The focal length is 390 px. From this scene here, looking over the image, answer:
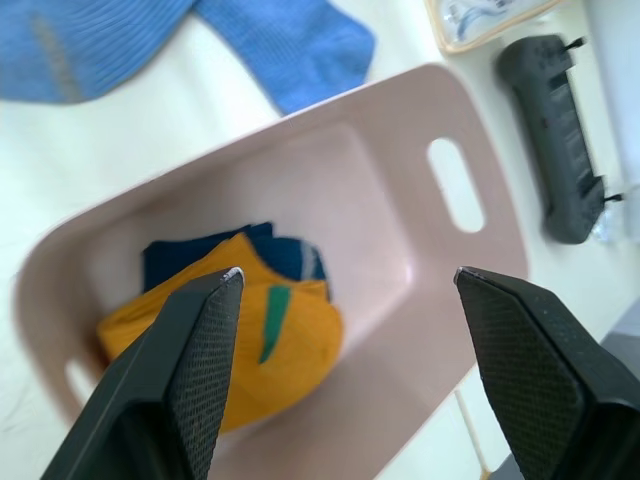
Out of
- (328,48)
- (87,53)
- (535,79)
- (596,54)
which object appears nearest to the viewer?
(87,53)

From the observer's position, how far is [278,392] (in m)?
0.20

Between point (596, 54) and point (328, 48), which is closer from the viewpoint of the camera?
point (328, 48)

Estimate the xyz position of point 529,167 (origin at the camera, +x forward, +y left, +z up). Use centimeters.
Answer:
(41.3, -22.5, 7.7)

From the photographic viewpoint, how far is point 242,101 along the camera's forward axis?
0.24 m

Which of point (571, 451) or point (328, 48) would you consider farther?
point (328, 48)

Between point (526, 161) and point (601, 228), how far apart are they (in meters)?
0.16

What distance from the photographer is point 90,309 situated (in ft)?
0.62

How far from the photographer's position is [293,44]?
10.01 inches

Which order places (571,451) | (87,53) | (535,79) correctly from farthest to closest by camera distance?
(535,79) → (87,53) → (571,451)

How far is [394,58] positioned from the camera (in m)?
0.31

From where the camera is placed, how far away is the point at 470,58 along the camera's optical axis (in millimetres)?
358

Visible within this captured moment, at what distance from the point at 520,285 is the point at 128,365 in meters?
0.07

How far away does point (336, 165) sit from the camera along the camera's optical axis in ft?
0.91

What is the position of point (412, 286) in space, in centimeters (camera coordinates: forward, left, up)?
(30.7, -7.4, -3.7)

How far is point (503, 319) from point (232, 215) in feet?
0.60

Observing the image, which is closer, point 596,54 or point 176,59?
point 176,59

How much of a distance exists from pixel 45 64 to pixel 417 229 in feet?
0.81

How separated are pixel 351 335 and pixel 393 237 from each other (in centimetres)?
8.2

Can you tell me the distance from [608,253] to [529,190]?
20.1cm

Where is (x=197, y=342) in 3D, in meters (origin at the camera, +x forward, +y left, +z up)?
(0.068, 0.021, -0.018)

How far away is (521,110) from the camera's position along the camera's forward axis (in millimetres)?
384

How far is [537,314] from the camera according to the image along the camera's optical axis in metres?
0.07
